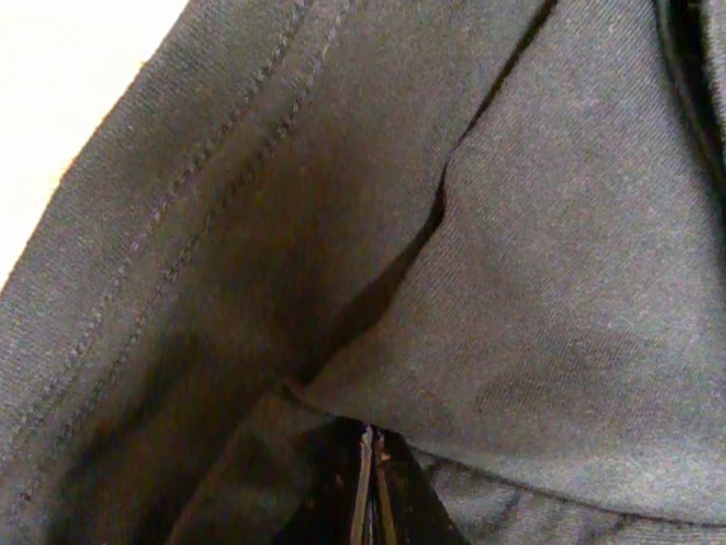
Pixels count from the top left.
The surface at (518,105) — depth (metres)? 0.093
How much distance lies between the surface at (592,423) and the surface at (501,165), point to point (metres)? 0.056
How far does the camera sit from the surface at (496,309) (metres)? 0.095
